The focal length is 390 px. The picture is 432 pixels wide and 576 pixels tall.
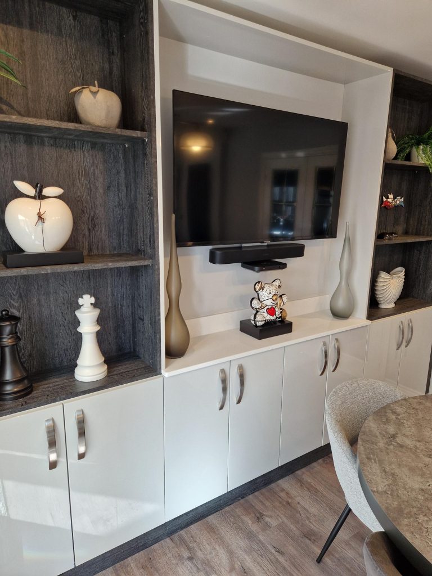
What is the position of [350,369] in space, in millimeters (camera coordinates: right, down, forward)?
(824, 499, 2420)

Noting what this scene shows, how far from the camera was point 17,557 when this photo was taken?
4.79 feet

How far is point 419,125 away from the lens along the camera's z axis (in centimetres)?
290

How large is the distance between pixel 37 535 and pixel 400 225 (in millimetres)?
2936

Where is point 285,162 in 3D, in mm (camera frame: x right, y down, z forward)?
(375, -676, 2127)

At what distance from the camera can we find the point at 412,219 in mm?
3021

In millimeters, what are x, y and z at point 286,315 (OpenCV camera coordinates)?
(398, 155, 2236)

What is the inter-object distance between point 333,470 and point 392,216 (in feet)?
6.00

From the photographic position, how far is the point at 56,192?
1452 millimetres

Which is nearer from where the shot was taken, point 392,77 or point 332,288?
point 392,77

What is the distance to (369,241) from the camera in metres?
2.41

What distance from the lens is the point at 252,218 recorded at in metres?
2.09

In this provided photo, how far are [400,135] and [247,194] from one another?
152 centimetres

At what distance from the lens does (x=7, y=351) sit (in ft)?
4.77

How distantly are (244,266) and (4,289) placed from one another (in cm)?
116

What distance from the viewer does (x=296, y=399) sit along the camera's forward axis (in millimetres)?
2191

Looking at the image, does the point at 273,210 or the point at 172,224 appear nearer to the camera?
the point at 172,224

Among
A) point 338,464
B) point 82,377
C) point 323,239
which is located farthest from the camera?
point 323,239

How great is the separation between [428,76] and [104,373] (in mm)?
2784

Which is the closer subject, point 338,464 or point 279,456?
point 338,464

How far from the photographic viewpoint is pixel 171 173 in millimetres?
1931

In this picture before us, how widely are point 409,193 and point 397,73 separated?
3.28 feet

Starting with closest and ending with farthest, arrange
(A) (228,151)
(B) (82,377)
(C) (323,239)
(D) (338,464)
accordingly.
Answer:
(D) (338,464) → (B) (82,377) → (A) (228,151) → (C) (323,239)
